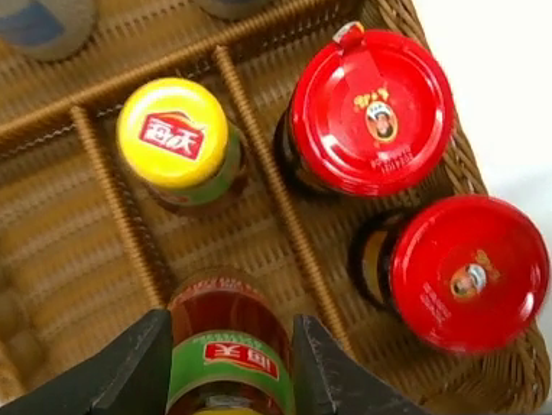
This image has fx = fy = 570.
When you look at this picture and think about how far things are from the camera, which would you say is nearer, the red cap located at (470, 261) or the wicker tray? The red cap
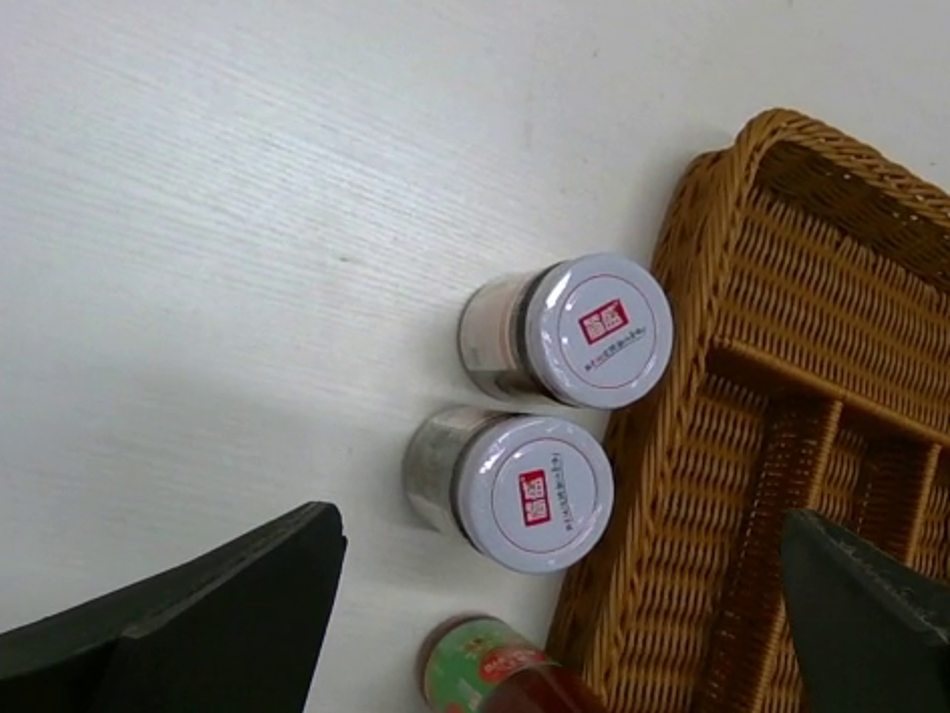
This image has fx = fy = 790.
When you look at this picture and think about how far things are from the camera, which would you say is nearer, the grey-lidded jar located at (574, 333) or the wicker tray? The grey-lidded jar
